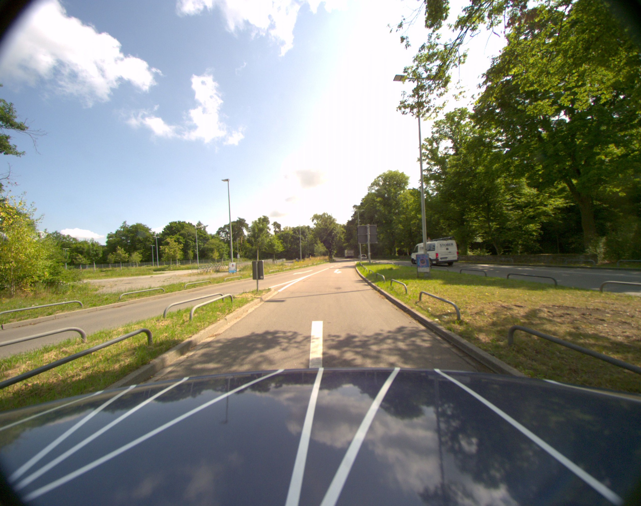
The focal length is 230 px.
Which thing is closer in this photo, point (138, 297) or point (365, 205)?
point (138, 297)

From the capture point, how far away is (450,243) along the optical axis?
18640mm

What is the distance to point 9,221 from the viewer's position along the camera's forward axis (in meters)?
12.1

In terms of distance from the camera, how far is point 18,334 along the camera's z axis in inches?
236

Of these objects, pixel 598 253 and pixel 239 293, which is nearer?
pixel 239 293

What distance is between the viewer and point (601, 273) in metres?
12.2

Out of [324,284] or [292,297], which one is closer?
[292,297]

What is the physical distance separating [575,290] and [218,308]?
12.3 metres

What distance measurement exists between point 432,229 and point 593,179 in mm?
23201

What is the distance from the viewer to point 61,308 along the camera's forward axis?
8.25m

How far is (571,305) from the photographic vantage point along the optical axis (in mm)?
5435

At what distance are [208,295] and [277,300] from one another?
4358 millimetres

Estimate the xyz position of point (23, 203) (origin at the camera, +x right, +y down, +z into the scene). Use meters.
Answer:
(-13.85, -2.39, 10.44)

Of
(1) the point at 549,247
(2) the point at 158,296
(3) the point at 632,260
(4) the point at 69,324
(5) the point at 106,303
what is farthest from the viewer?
(1) the point at 549,247

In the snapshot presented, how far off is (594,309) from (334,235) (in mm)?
56174

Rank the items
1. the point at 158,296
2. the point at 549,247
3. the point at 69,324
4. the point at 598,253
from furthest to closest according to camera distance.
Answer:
the point at 549,247 → the point at 598,253 → the point at 158,296 → the point at 69,324

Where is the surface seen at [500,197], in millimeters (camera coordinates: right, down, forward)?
(17727, -5766, 22336)

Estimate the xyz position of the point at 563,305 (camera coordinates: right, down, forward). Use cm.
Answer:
(575, 120, 536)

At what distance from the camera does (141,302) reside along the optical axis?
30.8 ft

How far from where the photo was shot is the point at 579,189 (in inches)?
598

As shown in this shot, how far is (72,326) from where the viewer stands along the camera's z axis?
20.9ft

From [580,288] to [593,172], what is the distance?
1270 cm

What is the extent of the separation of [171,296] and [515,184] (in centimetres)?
3363
